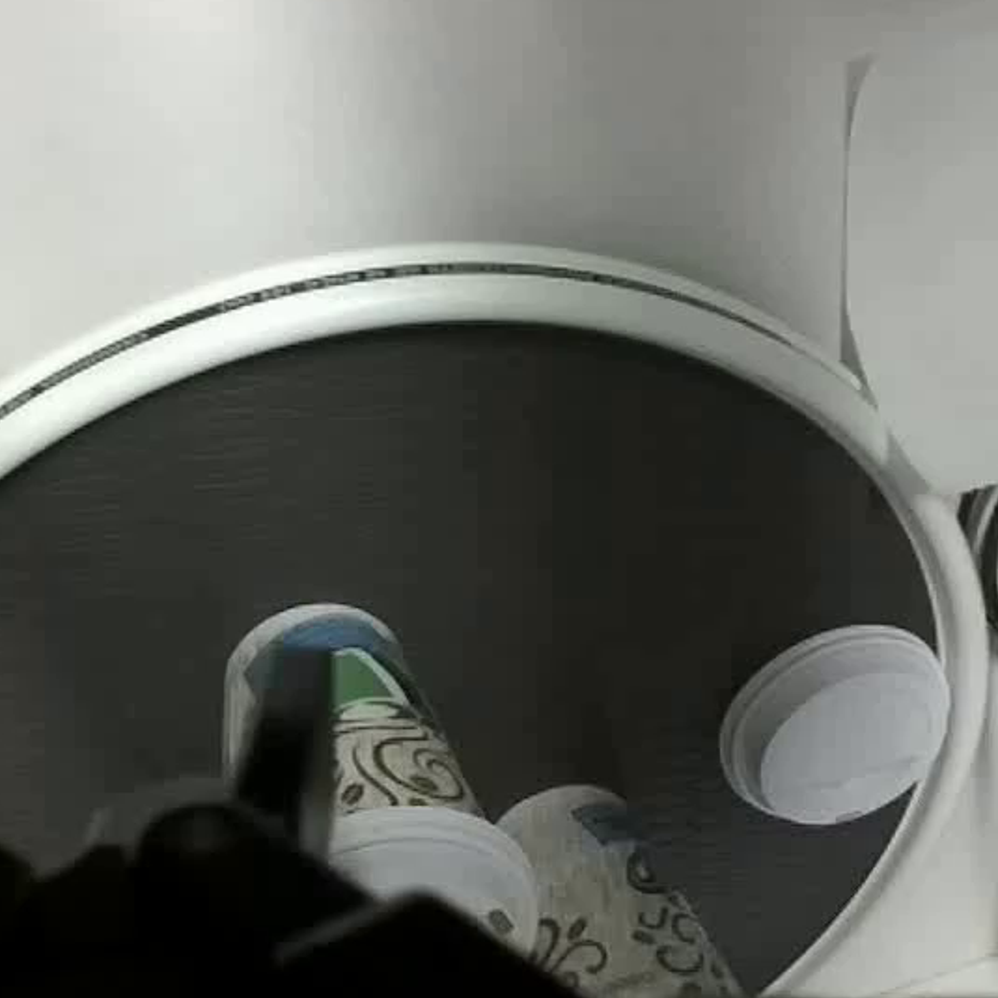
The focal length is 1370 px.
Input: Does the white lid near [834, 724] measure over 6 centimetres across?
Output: yes
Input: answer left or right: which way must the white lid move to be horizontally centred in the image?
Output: left
